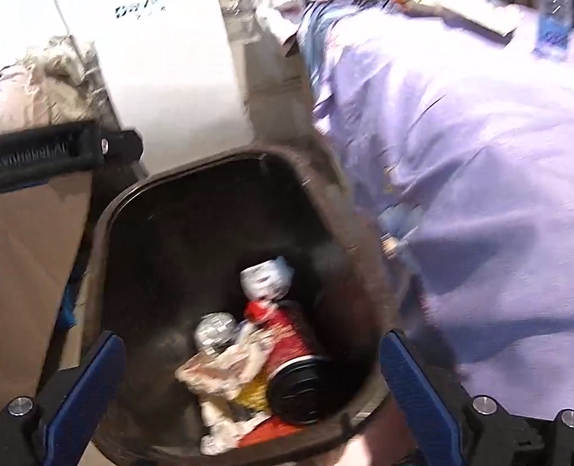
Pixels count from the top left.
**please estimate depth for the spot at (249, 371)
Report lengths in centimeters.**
35.7 cm

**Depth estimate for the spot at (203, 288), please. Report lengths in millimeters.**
464 mm

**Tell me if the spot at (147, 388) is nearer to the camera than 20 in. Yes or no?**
yes

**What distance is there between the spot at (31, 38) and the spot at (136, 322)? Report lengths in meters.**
1.404 m

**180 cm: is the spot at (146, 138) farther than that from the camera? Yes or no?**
no

